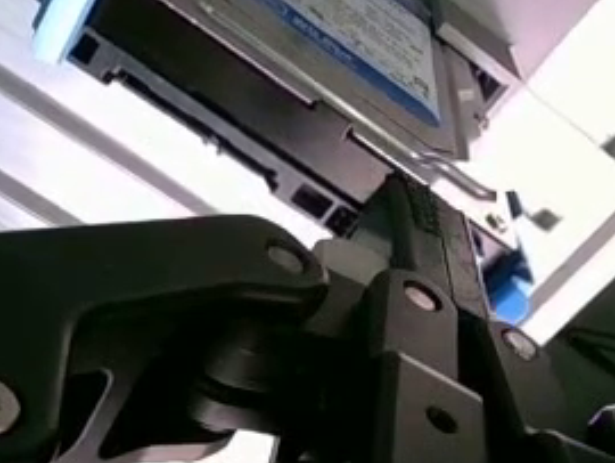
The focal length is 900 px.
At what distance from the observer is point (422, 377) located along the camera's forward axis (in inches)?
3.88

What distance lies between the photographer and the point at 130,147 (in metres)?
0.358

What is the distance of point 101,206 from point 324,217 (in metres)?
0.198

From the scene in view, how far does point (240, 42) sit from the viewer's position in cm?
18.0

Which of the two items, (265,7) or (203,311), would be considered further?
(265,7)

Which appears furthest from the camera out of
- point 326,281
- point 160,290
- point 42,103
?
point 42,103

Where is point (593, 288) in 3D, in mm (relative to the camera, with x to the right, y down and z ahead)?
(121, 24, 374)

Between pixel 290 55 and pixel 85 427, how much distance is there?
10.9 centimetres

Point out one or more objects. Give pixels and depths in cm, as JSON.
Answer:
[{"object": "disk", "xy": [347, 3], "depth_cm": 24.7}]

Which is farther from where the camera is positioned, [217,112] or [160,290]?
[217,112]

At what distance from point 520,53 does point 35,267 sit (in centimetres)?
26.1

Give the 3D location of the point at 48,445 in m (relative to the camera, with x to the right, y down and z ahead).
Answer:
(-0.021, 0.018, 0.074)

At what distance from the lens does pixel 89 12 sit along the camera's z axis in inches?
6.65

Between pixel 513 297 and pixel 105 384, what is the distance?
11.2 cm

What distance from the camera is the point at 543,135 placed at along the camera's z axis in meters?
0.345

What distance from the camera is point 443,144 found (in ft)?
0.677

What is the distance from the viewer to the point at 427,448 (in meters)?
0.087

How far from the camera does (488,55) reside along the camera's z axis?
288 mm
